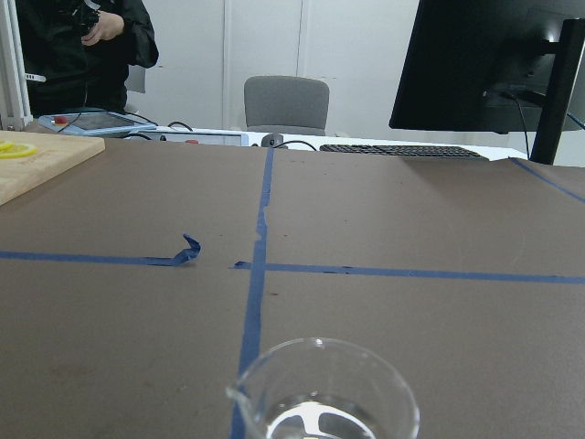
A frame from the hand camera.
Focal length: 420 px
In this picture, how far from the camera is the grey office chair at (285,102) in cm? Just the number.
Answer: 215.2
How far is the point at (304,198) from me, looking through this camera in cm? Just the number.
Answer: 46.9
Camera distance of the point at (214,14) in cm? Just the number.
Answer: 231.9
I want the one farther from the camera, the point at (25,217) or the point at (173,260).
Answer: point at (25,217)
How far off is the point at (262,239) from whoever took this picture in cm? Just the number.
Answer: 35.9
